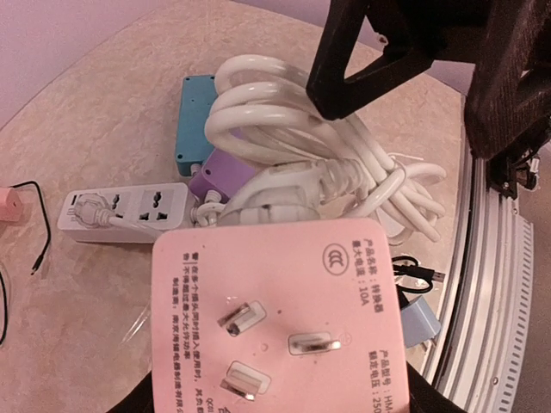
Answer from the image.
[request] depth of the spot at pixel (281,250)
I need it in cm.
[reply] Roughly 7.0 cm.
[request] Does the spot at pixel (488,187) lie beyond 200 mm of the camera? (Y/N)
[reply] Y
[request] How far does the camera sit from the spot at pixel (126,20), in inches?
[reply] Around 20.1 in.
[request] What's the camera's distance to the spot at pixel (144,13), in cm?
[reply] Around 54.0 cm.
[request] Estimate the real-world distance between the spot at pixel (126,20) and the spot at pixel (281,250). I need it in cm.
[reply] Best guess: 67.9 cm.
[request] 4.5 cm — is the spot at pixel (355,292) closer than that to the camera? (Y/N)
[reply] N
